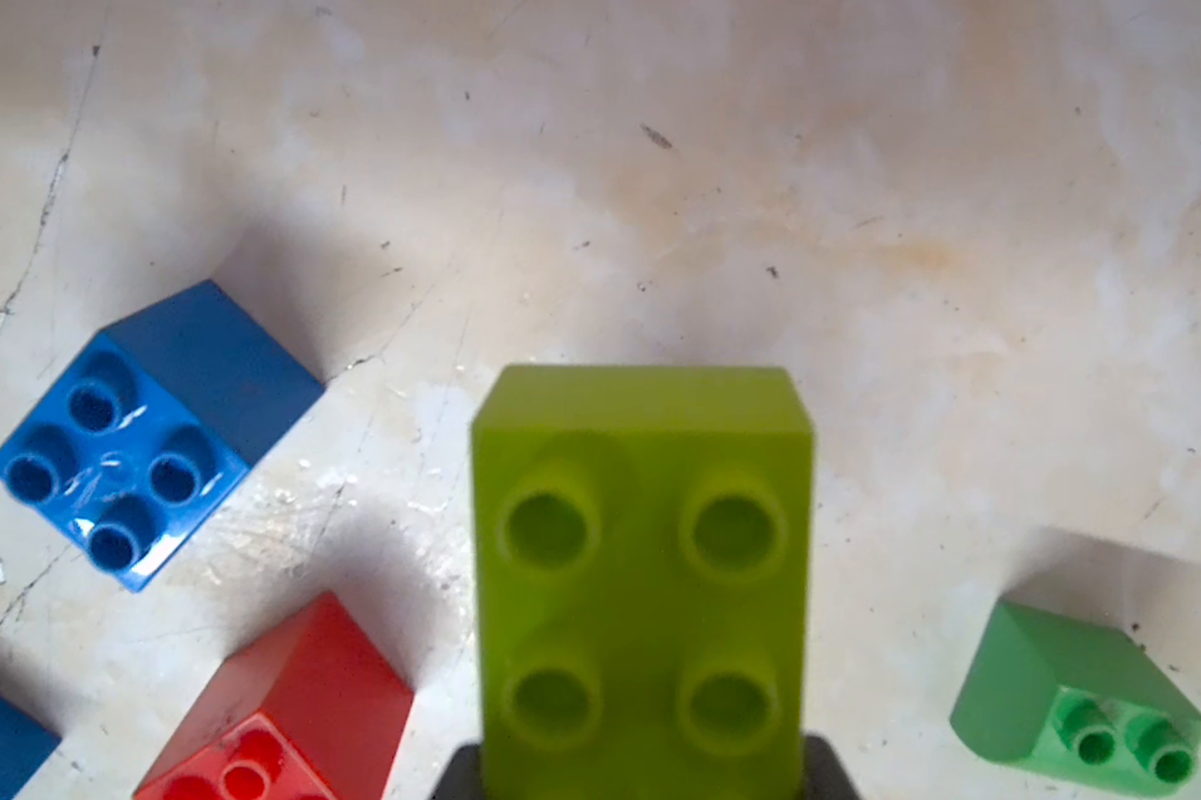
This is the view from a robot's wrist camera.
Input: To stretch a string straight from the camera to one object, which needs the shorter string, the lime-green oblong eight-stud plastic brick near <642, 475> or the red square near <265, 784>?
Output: the lime-green oblong eight-stud plastic brick
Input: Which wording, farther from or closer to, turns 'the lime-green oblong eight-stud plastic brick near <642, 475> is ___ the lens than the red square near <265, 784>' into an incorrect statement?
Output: farther from
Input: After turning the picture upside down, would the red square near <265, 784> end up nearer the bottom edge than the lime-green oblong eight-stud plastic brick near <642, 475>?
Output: no
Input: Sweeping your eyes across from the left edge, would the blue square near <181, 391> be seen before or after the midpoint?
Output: before
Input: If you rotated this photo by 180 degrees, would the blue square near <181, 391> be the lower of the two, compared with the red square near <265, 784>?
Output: yes
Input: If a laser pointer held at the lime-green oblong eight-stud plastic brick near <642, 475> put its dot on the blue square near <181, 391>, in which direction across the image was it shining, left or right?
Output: left
